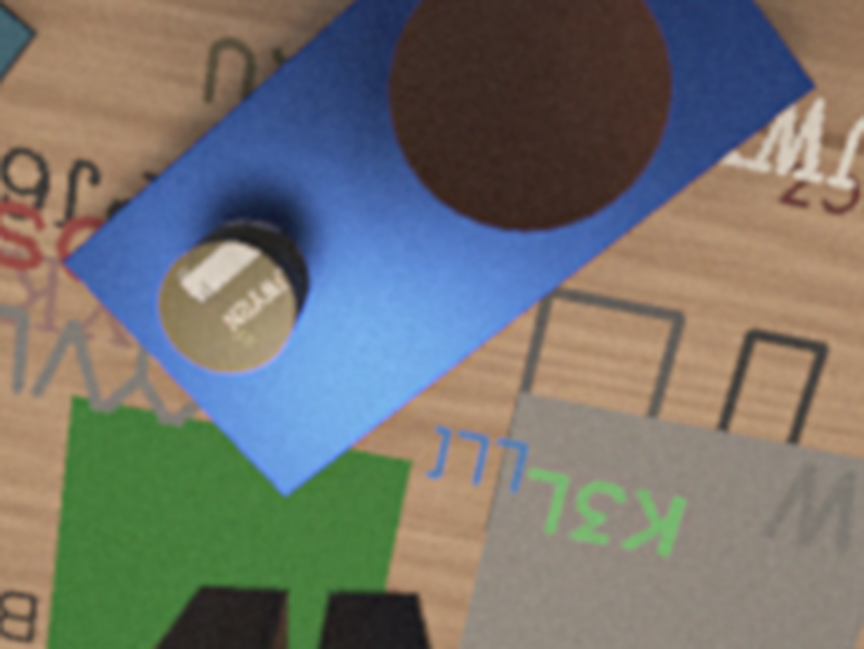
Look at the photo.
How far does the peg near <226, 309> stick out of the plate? 1.6 cm
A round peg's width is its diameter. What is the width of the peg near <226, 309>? 2.2 cm
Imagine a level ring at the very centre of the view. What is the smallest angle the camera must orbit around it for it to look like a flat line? 71°
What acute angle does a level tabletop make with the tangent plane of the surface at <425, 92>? 0°
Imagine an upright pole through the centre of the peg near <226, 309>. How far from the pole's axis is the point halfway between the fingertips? 2.7 cm
